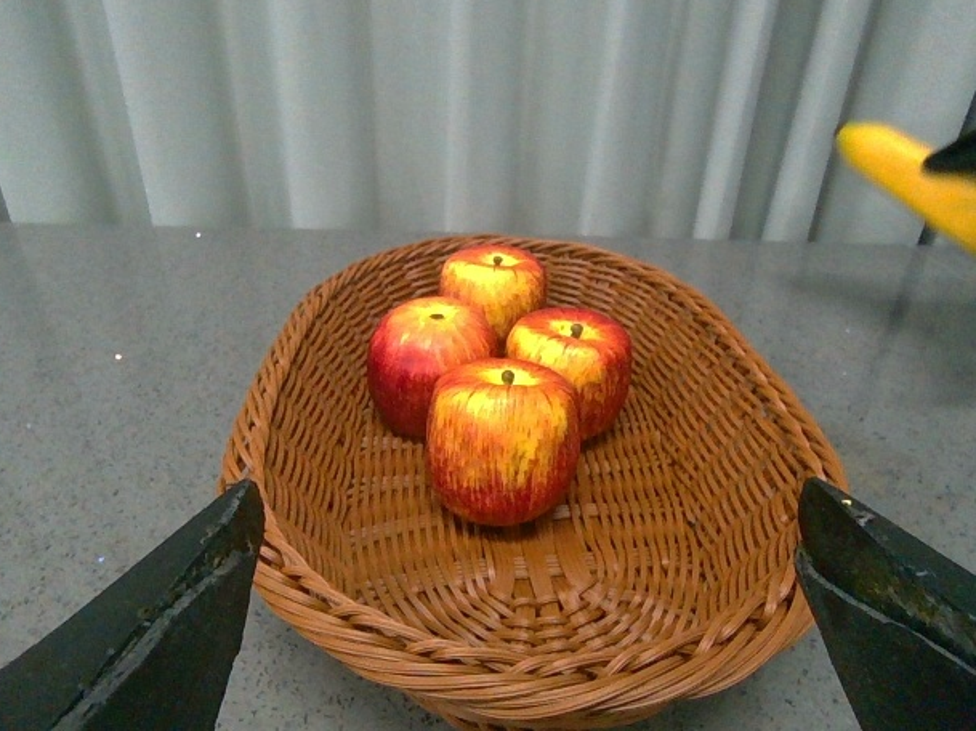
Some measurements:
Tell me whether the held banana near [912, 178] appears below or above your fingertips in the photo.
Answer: above
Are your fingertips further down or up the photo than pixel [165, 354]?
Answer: down
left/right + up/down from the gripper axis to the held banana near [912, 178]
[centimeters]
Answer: 26.9 right / 3.2 down
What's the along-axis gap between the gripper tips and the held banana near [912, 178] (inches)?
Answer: 12.4
